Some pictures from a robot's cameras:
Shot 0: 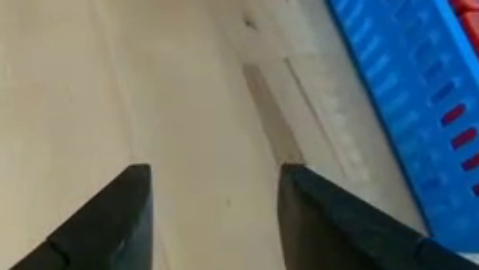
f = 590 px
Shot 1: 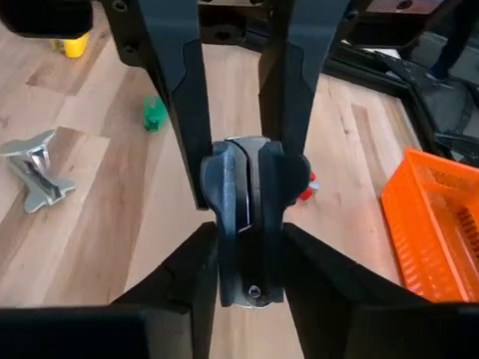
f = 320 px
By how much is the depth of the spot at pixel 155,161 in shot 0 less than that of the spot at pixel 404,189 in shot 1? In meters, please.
0.116 m.
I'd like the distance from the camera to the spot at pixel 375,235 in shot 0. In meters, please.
Roughly 0.079 m.
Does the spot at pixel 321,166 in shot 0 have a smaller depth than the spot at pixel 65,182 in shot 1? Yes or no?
Yes.
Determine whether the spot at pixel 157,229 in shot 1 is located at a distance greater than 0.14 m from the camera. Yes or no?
Yes.
